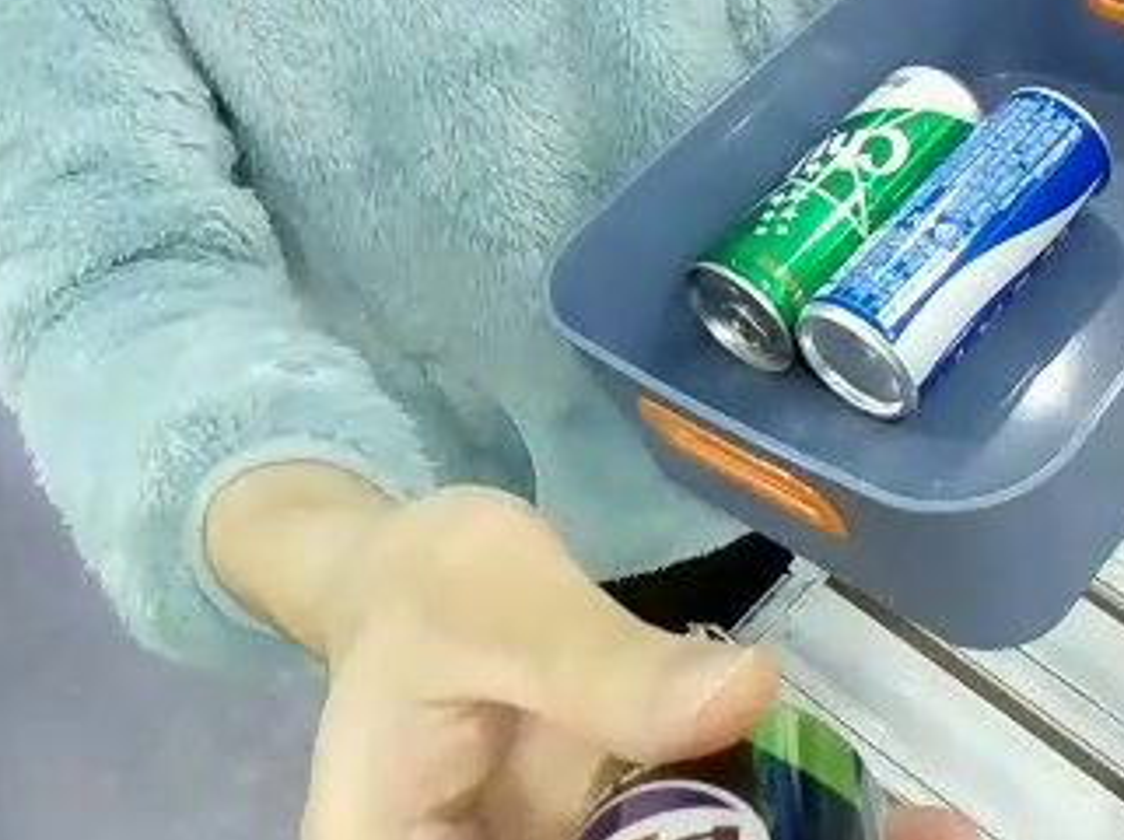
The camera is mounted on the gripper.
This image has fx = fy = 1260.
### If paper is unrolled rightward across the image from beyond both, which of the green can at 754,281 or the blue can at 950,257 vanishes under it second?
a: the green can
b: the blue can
b: the blue can

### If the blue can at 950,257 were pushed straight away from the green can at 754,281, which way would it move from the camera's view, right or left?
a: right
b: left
a: right

